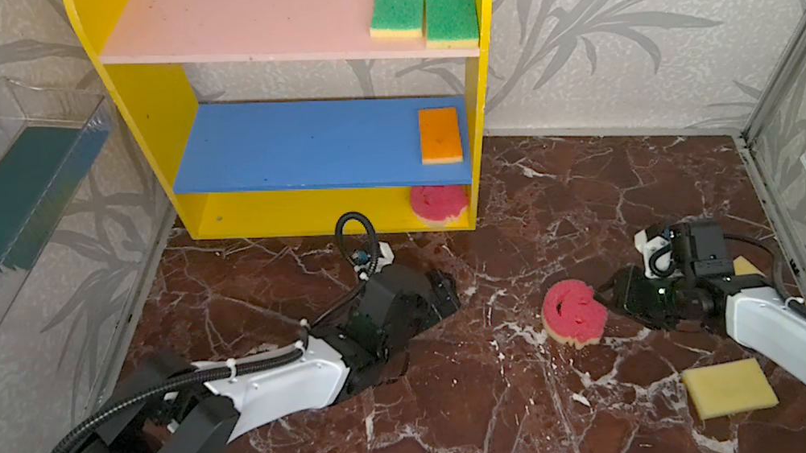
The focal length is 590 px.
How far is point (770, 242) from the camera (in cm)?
107.2
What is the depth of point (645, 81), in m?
1.196
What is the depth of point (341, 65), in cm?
115.2
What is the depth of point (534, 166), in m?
1.188
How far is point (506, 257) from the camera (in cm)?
105.2
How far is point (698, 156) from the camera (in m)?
1.210
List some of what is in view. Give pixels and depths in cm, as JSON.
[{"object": "orange sponge", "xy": [440, 127], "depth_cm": 103.1}, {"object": "yellow sponge green back centre", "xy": [452, 14], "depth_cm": 78.7}, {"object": "green top sponge", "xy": [397, 12], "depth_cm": 79.0}, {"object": "yellow shelf pink blue boards", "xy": [232, 170], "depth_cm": 98.0}]
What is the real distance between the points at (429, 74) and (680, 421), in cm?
74.4
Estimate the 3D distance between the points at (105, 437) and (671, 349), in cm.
79.2
